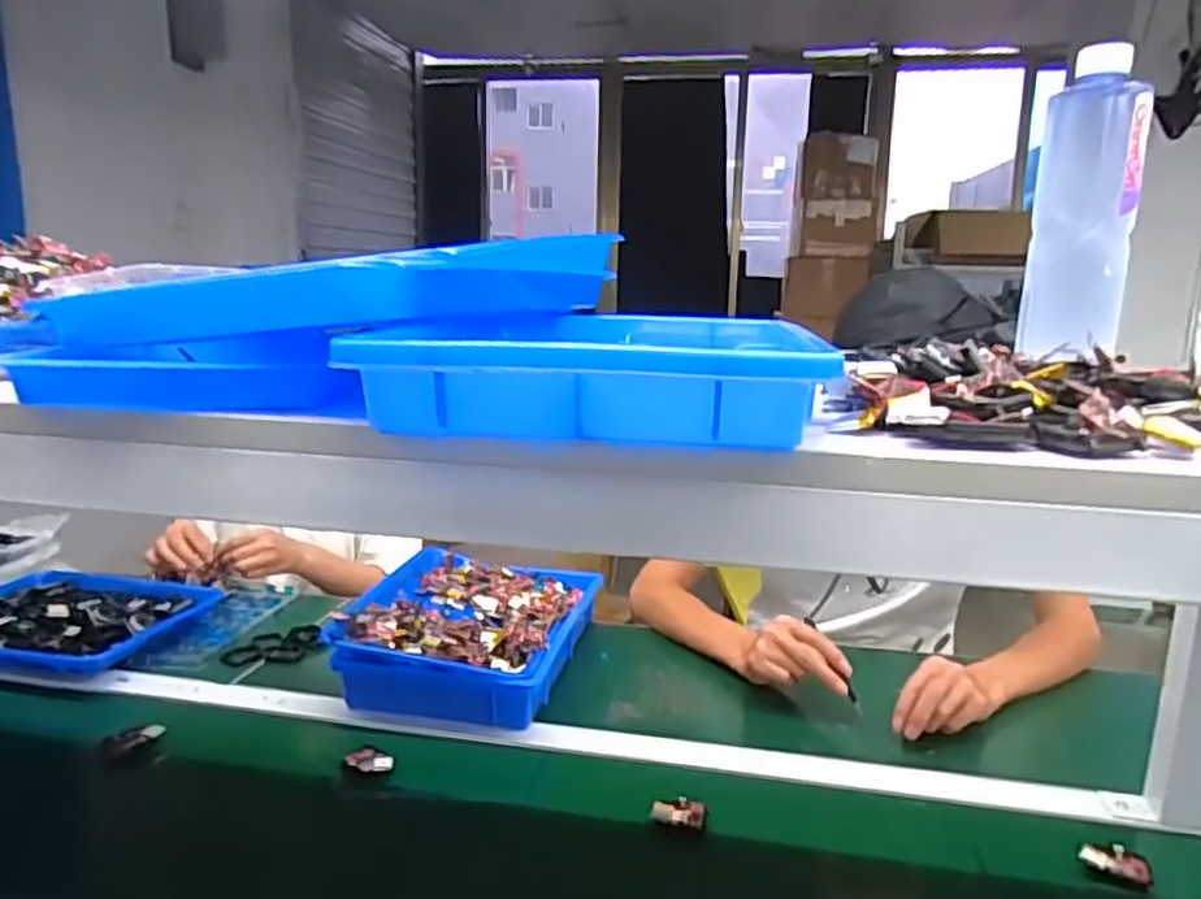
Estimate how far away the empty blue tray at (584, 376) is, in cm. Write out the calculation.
Edges: (328, 356), (843, 373)
Physical size ≈ 30.1 cm
Apparent size = √((843 - 328)² + (373 - 356)²) = 515 px
Focal length ≈ 810 px
Distance = focal length · physical size / apparent size = 810 · 30.1 / 515 = 47.3 cm
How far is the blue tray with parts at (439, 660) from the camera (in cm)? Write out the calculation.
Edges: (330, 621), (569, 660)
Physical size ≈ 31.6 cm
Apparent size = √((569 - 330)² + (660 - 621)²) = 242 px
Distance = focal length · physical size / apparent size = 810 · 31.6 / 242 = 105.8 cm
